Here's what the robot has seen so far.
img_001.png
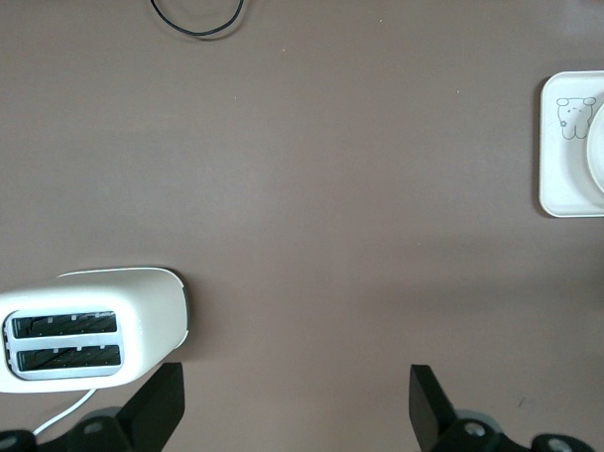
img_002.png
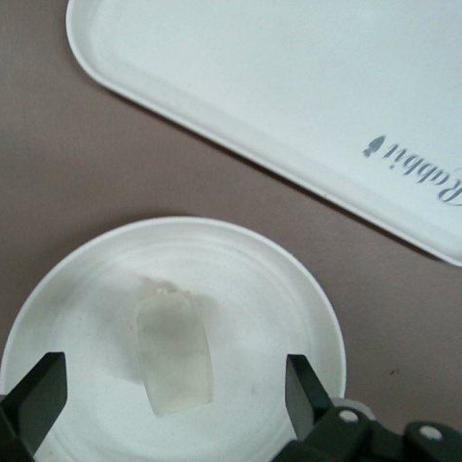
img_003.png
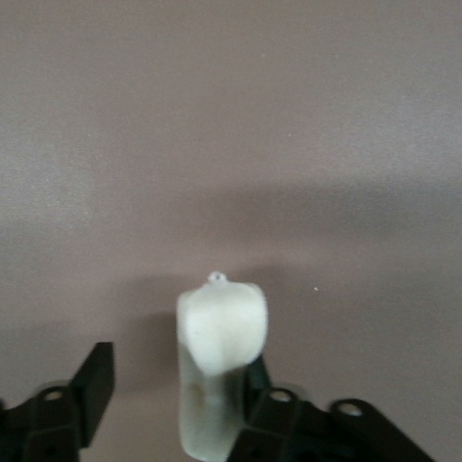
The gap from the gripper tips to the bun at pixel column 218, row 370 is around 1.5 inches.
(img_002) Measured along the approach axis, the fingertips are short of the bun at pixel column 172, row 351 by 2.2 inches.
